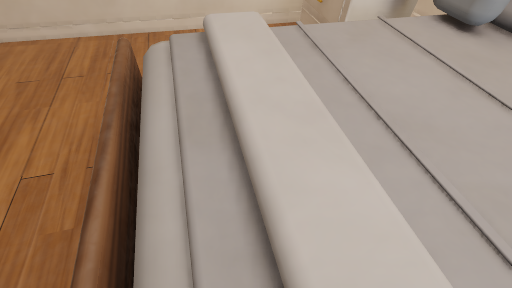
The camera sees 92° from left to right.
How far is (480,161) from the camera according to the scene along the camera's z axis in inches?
22.66

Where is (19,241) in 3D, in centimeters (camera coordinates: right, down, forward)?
(-87.4, 36.0, 91.5)

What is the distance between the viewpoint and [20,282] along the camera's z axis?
32.62 inches

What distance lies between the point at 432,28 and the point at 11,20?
8.748 ft

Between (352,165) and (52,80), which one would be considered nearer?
(352,165)

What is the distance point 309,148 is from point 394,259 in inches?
8.82

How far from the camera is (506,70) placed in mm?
864

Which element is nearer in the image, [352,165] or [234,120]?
[352,165]

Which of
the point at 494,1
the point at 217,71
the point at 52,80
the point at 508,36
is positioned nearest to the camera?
the point at 217,71

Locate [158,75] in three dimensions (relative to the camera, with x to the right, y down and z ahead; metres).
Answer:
(-0.317, -0.223, 0.807)

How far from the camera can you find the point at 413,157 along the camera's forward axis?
574 millimetres

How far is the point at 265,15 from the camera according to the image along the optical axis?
223.8cm

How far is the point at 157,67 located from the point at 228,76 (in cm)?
33.6

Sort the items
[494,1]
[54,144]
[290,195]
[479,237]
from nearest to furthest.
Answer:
[290,195], [479,237], [494,1], [54,144]

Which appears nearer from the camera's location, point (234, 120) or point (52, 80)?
point (234, 120)

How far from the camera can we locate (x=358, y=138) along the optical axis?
0.608m

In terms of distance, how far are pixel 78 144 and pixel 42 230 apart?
443 mm

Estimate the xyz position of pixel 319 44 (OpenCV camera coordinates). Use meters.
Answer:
(0.233, -0.365, 0.908)

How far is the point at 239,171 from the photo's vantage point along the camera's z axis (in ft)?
1.724

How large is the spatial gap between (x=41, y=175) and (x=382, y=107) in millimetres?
1397

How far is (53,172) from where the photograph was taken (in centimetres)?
112.1

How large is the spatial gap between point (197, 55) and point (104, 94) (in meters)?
0.986

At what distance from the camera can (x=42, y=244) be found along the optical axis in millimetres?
912
